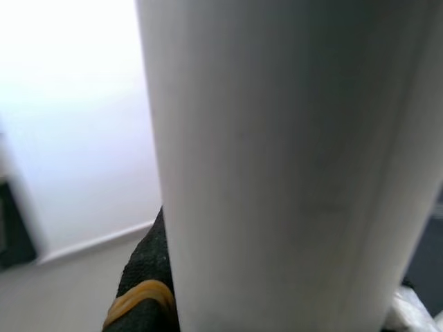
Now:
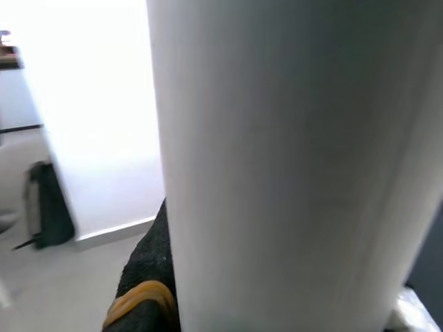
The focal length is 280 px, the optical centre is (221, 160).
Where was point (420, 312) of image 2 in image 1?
moved
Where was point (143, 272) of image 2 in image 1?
on the gripper
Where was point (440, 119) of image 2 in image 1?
out of view
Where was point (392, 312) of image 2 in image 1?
moved
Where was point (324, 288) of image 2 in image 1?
out of view
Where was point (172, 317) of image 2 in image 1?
on the gripper
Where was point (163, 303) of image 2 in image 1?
on the gripper
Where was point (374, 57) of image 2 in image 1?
out of view
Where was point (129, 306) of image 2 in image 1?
on the gripper
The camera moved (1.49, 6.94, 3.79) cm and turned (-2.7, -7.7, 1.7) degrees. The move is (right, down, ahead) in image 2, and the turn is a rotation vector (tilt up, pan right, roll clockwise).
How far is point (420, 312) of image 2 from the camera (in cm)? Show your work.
In image 1: it moved, so can't triangulate
Estimated depth: about 6.8 cm
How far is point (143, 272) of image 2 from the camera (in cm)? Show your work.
In image 1: it moves with the camera, so can't triangulate
Estimated depth: about 6.7 cm
